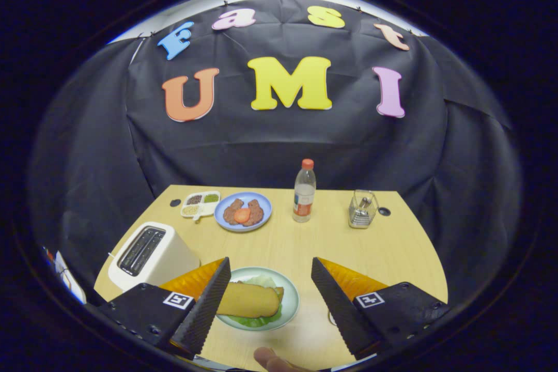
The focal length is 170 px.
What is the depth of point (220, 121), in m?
0.681
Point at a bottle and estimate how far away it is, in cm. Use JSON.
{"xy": [304, 182], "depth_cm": 45.5}
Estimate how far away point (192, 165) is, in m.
0.794
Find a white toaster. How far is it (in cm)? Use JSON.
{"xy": [155, 257], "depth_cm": 22.9}
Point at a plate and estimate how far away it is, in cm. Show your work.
Position in the image: (245, 197)
Edges: (214, 211), (271, 211)
Span in the image = 271 − 214 = 57 px
True span ≈ 20.6 cm
Distance = focal length × true span / span in the image = 170 × 20.6 / 57 = 61.4 cm
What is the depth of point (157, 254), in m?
0.236
